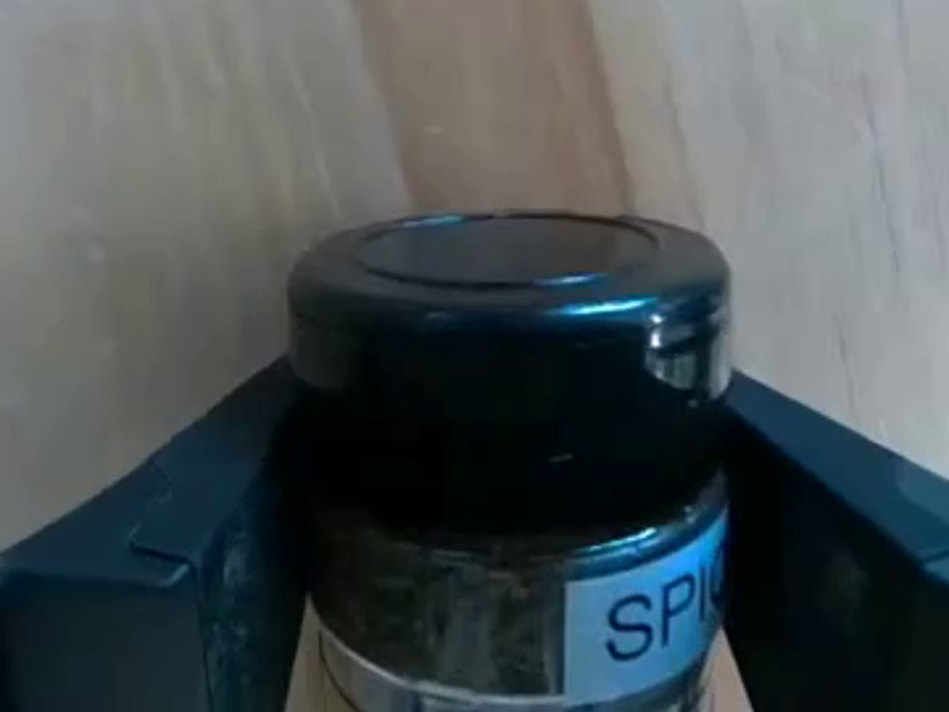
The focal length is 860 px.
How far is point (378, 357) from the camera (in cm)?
7.5
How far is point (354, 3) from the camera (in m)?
0.105
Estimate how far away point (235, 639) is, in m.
0.068
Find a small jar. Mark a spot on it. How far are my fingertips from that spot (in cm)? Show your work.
Where the fingertips would meet: pixel (502, 388), depth ≈ 10.9 cm
Small jar: pixel (512, 370), depth ≈ 7.2 cm
Forward = object depth − fingertip depth = 7.2 − 10.9 = -3.7 cm
Right of the fingertips ≈ -0.3 cm
Down from the fingertips ≈ -0.8 cm
Distance = √(forward² + right² + down²) = √((-3.7)² + (-0.3)² + (-0.8)²) = 3.8 cm
